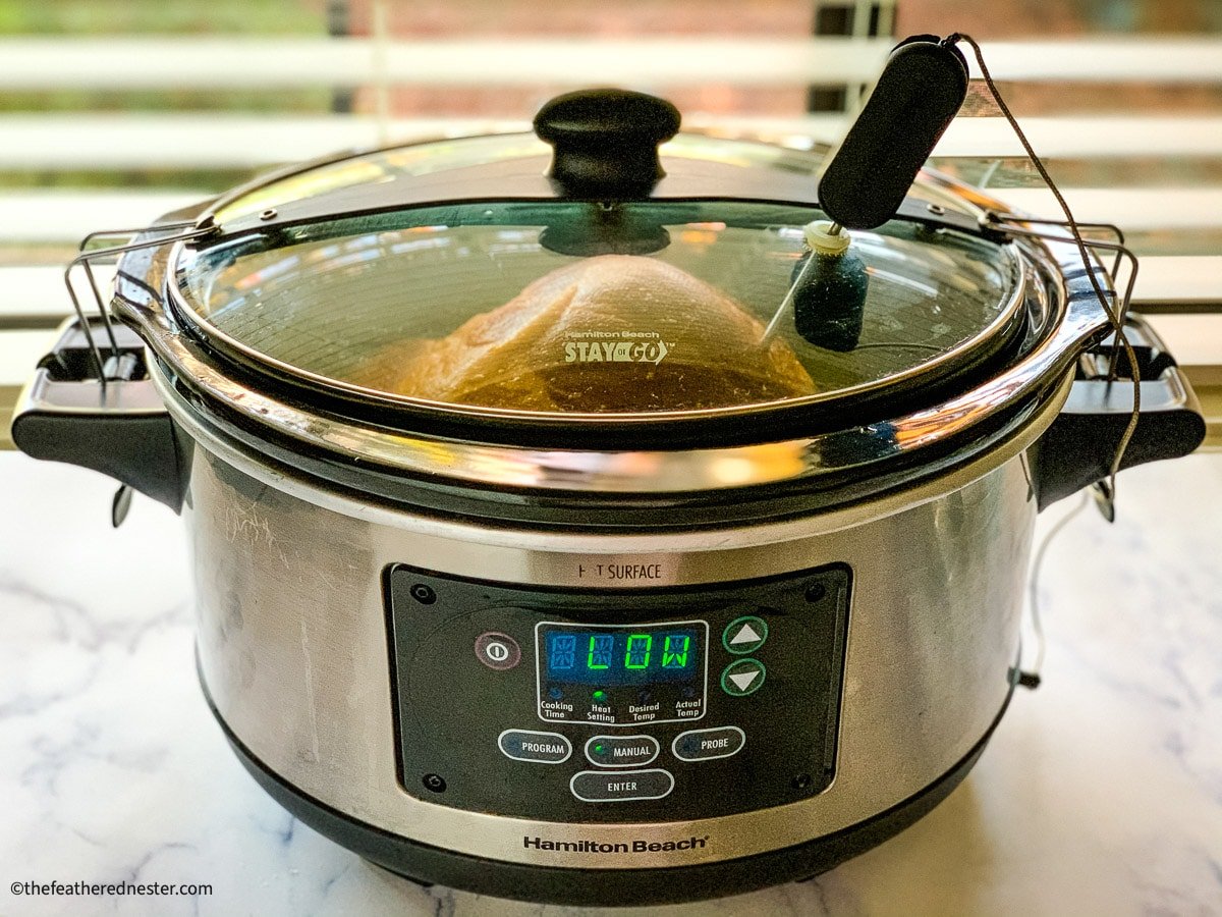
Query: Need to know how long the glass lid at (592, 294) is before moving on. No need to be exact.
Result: 12 in
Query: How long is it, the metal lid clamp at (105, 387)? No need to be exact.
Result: 4 in
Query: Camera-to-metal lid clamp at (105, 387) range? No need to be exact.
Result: 27 in
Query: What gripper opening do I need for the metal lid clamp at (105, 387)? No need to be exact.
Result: 2 in
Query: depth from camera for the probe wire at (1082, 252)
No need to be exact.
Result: 26 in
